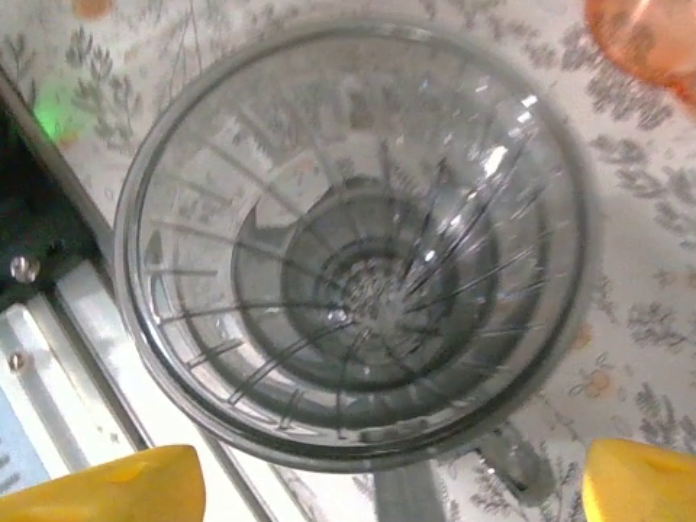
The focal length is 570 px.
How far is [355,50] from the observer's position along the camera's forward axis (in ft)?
0.469

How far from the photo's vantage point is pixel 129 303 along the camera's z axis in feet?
0.408

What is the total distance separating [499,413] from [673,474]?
0.123 ft

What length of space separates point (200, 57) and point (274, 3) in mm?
60

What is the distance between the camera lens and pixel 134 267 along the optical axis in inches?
5.07

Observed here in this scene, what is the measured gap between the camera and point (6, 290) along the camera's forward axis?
31.5cm

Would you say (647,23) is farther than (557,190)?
Yes

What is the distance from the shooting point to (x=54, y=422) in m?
0.297

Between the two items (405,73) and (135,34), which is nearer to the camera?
(405,73)

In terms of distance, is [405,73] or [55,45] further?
[55,45]

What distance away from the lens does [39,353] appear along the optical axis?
0.311 metres

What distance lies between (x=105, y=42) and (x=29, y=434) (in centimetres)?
24.4

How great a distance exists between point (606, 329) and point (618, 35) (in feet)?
0.583

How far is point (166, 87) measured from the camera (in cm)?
35.7

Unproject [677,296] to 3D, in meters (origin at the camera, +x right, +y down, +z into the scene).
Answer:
(0.165, 0.018, 0.271)

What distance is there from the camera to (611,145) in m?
0.302

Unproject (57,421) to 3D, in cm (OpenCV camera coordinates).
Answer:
(-14.7, 8.1, 29.7)
